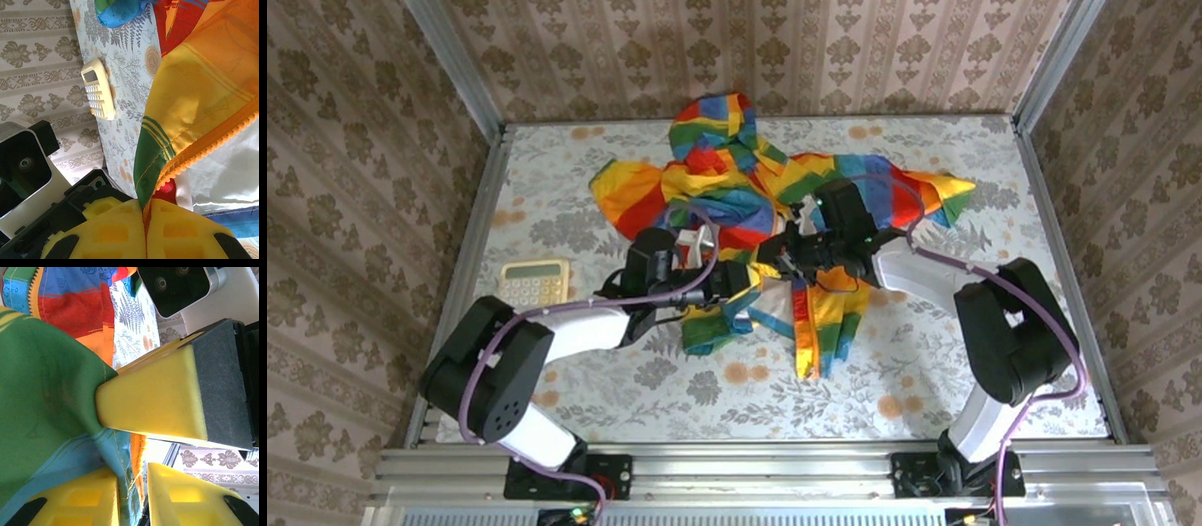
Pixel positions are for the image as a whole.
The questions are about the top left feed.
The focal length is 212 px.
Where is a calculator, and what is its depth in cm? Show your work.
Location: (97, 88)
Opposite edges: (90, 61), (105, 119)
Span in pixels = √((105 − 90)² + (119 − 61)²) = 60 px
Real span ≈ 12.2 cm
Depth = focal length × real span ÷ span in pixels = 212 × 12.2 ÷ 60 = 43.1 cm
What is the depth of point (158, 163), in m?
0.085
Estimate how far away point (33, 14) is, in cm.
56.0
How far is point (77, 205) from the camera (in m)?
0.138
